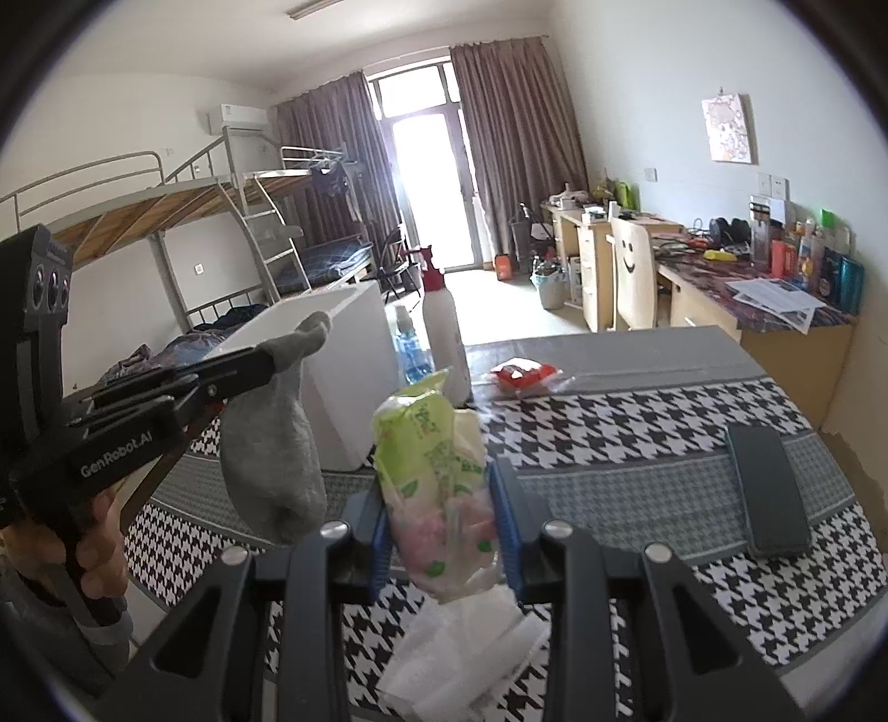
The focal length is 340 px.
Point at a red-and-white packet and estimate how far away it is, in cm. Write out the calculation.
Location: (525, 375)
Endpoints: (491, 369), (550, 384)
Apparent size = √((550 - 491)² + (384 - 369)²) = 61 px
Actual size ≈ 8.1 cm
Depth = focal length × actual size / apparent size = 340 × 8.1 / 61 = 45.1 cm
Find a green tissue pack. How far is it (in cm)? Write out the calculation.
Location: (430, 445)
Endpoints: (384, 502), (487, 474)
Apparent size = √((487 - 384)² + (502 - 474)²) = 107 px
Actual size ≈ 3.3 cm
Depth = focal length × actual size / apparent size = 340 × 3.3 / 107 = 10.5 cm
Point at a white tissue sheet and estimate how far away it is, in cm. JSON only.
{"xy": [461, 650], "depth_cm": 17.3}
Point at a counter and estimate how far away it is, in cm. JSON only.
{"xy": [639, 422], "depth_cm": 33.2}
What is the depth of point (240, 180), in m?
1.531
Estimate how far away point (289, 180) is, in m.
2.300
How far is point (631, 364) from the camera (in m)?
0.427
